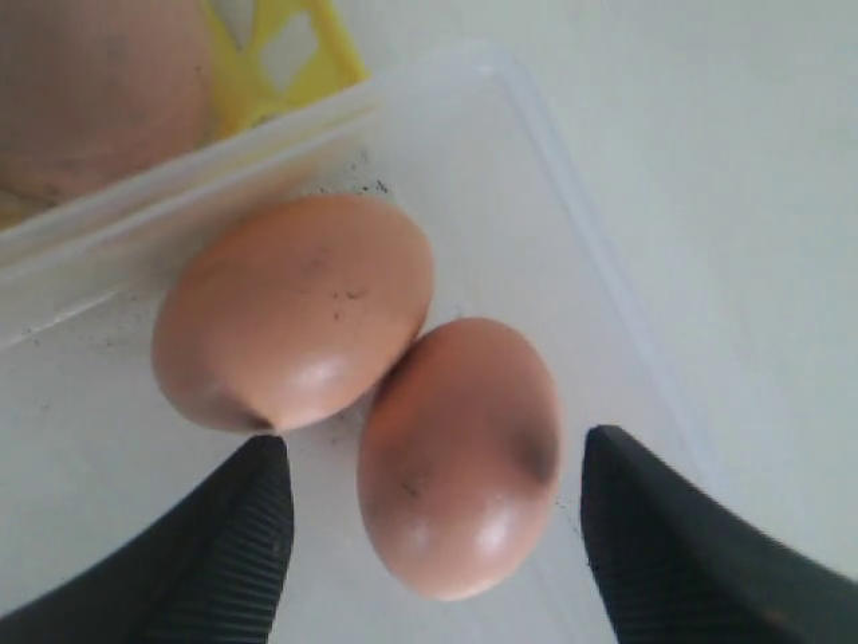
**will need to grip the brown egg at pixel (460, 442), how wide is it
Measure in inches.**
1.6

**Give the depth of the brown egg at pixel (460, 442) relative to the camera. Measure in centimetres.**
12.2

